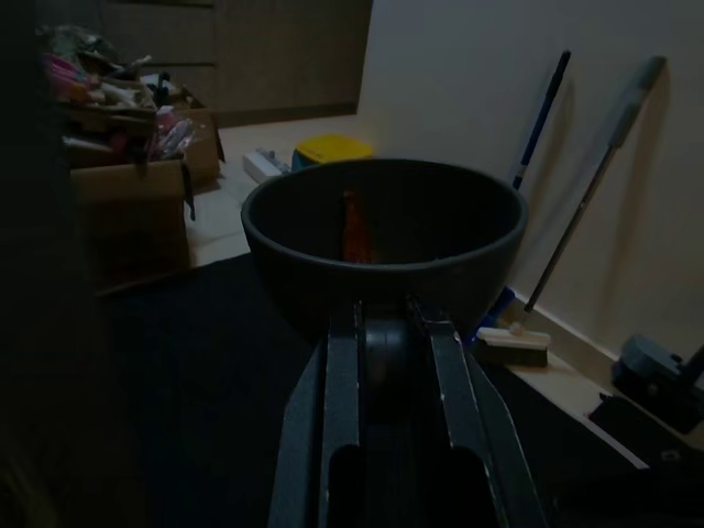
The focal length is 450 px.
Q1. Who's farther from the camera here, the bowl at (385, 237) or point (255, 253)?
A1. bowl at (385, 237)

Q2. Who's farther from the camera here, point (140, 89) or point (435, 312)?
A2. point (140, 89)

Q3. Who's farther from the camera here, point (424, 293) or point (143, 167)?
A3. point (143, 167)

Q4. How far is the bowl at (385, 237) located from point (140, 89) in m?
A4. 1.26

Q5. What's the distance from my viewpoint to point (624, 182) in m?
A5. 0.93

